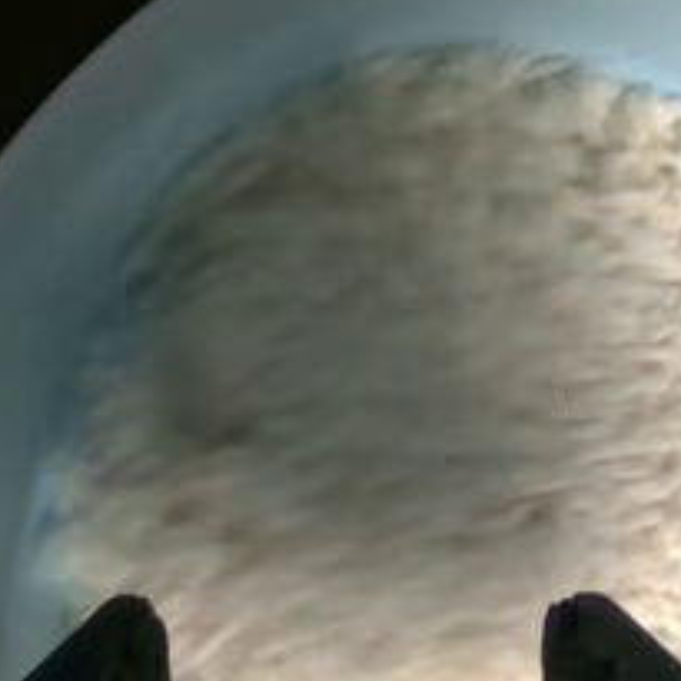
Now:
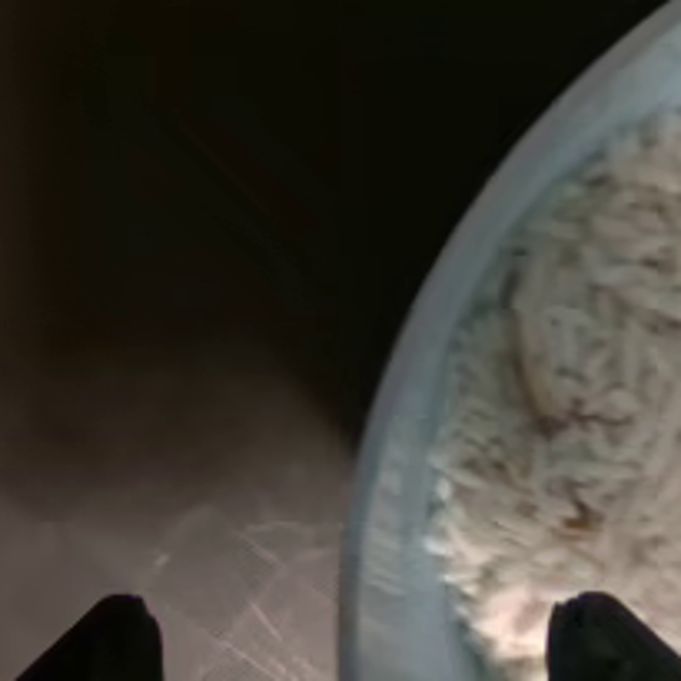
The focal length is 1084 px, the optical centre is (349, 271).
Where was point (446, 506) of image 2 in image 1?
[66, 524]
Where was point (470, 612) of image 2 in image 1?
hidden
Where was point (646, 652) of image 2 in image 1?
on the gripper
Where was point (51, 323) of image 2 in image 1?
out of view
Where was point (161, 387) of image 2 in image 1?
out of view
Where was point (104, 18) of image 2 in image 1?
out of view
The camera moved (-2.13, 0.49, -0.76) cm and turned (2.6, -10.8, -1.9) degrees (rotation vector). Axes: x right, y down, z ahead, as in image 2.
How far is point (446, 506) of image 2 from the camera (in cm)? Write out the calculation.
In image 1: (66, 524)
Lens distortion: small
Without the rotation = (66, 524) rotated by (-2.6, 10.8, 1.9) degrees = (266, 562)
Shift in x = 266 - 446 = -180 px
Pixels from centre = 266 - 349 = -83 px
Depth = (focal length * move right - pixels from centre * move ahead) / shift = (1084 * (-2.13) - (-83) * (-0.76)) / (-180) = (-2308.92 - 63.08) / (-180) = -2372 / (-180) = 13.2 cm
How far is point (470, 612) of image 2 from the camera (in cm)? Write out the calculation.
In image 1: hidden, so can't triangulate
Depth by eye ≈ 12.7 cm
